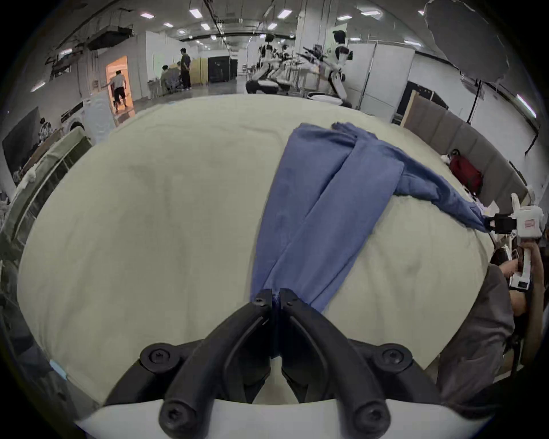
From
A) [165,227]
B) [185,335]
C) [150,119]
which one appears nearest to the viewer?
[185,335]

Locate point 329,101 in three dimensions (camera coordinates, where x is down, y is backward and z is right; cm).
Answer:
(-176.9, -190.8, 81.5)

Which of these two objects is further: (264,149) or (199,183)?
(264,149)

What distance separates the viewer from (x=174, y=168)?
0.217 meters

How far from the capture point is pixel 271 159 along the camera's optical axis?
0.813ft

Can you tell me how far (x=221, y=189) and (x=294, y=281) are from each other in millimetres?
136

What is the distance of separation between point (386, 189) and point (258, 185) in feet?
0.620

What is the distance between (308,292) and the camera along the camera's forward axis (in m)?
0.132

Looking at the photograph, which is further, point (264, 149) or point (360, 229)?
point (264, 149)

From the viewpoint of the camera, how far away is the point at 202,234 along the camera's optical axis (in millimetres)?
150

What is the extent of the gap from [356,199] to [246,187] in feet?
0.469

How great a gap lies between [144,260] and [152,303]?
0.044 m

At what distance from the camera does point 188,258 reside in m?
0.131

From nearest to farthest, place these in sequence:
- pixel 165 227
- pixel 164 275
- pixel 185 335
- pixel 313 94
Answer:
pixel 185 335
pixel 164 275
pixel 165 227
pixel 313 94

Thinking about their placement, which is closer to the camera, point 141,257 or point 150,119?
point 141,257

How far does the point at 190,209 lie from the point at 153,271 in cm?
7.9

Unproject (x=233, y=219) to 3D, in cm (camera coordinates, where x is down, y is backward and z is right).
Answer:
(0.0, -16.4, -4.3)

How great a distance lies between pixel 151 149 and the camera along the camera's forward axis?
0.854 ft

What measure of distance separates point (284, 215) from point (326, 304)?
0.103 metres

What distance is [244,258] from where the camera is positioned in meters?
0.139

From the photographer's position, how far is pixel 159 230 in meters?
0.145

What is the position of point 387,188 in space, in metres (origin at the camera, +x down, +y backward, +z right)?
(-0.048, -0.208, 0.173)

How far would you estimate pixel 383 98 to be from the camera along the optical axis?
6.203ft
